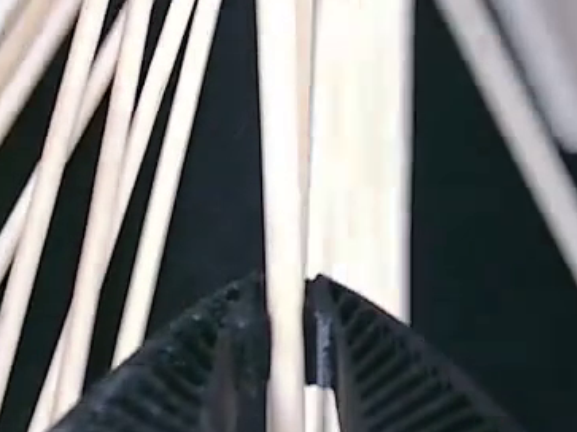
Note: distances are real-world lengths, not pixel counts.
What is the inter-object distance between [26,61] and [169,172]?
4.6cm

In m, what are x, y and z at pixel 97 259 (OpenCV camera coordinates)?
(-0.050, 0.011, 0.193)

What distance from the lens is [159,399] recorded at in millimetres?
102

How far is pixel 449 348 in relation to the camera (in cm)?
21.5

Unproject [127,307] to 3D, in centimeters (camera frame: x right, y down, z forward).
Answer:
(-4.2, 2.4, 19.5)

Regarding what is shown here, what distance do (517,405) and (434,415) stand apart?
0.439 feet

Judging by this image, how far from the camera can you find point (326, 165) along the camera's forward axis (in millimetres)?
208

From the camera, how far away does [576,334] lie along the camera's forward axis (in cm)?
22.3

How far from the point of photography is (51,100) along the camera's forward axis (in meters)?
0.195

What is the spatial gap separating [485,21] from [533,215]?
0.062 metres

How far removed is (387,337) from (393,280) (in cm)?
9.4

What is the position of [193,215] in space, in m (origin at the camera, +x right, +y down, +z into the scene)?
(-0.026, 0.000, 0.201)

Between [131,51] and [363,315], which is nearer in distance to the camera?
[363,315]

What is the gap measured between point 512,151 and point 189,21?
105 millimetres

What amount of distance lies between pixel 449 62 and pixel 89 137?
0.352 feet

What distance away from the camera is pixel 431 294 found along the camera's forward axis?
21.4cm

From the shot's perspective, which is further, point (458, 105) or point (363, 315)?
point (458, 105)

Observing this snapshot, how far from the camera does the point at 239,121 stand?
0.204m

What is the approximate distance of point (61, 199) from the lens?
0.195 meters

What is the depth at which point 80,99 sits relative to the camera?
0.195 metres
